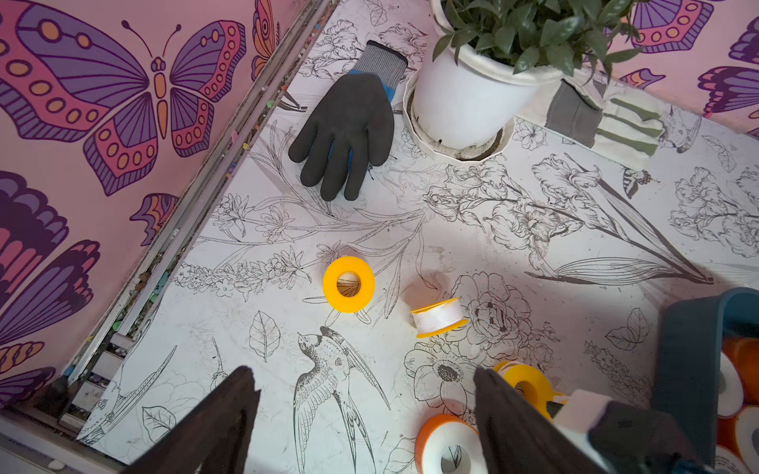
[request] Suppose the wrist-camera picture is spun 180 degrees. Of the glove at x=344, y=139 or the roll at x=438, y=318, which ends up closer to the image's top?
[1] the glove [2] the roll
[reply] [2] the roll
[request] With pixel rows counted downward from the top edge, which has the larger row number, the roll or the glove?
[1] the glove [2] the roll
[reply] [2] the roll
